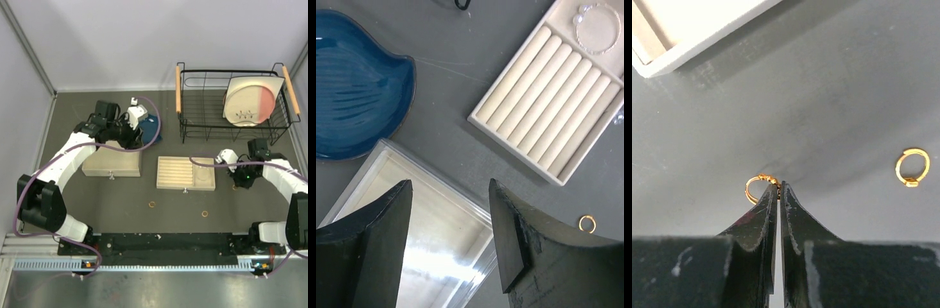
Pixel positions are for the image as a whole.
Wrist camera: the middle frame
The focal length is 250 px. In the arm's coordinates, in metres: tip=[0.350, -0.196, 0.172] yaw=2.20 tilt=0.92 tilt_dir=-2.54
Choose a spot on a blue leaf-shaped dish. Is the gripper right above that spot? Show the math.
Blue leaf-shaped dish: pixel (322, 83)
Where the gripper would land: (446, 176)
Offset right in the picture ~ -0.141 m
Offset up in the picture ~ 0.106 m
Picture right, in the arm's axes = (cos(yaw), sin(yaw)) = (cos(2.20), sin(2.20)) = (-0.589, 0.808)
Picture up, in the arm's axes = (-sin(yaw), cos(yaw)) = (-0.808, -0.589)
Move = offset right * picture right + offset up * picture up = -0.141 * (-0.589, 0.808) + 0.106 * (-0.808, -0.589) = (-0.003, -0.176) m
New position = tip + move = (0.350, -0.196) + (-0.003, -0.176) = (0.347, -0.372) m
Length of the move = sqrt((-0.003)**2 + (-0.176)**2) = 0.176 m
Lined up (within 0.02 m)? 0.176 >= 0.02, so no
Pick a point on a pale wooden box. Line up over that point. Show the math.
Pale wooden box: pixel (432, 212)
Where the gripper would land: (446, 176)
Offset right in the picture ~ -0.016 m
Offset up in the picture ~ -0.035 m
Picture right, in the arm's axes = (cos(yaw), sin(yaw)) = (cos(2.20), sin(2.20)) = (-0.589, 0.808)
Picture up, in the arm's axes = (-sin(yaw), cos(yaw)) = (-0.808, -0.589)
Move = offset right * picture right + offset up * picture up = -0.016 * (-0.589, 0.808) + (-0.035) * (-0.808, -0.589) = (0.038, 0.008) m
New position = tip + move = (0.350, -0.196) + (0.038, 0.008) = (0.388, -0.188) m
Length of the move = sqrt(0.038**2 + 0.008**2) = 0.039 m
Lined up to begin with (within 0.02 m)? 0.039 >= 0.02, so no
